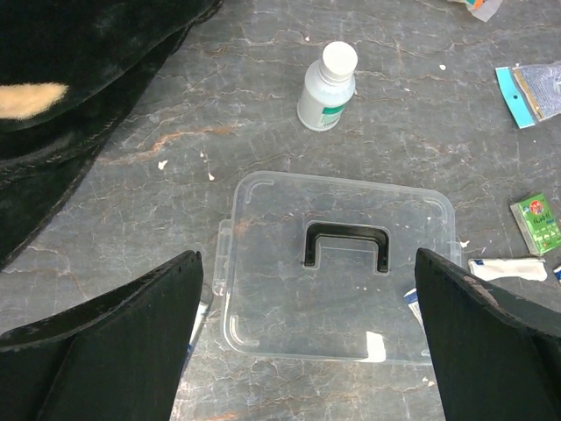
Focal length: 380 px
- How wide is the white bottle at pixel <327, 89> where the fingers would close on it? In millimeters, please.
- around 46 mm
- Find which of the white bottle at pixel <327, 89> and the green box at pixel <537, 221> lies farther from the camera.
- the green box
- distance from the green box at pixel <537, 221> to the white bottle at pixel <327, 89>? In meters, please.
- around 0.259 m
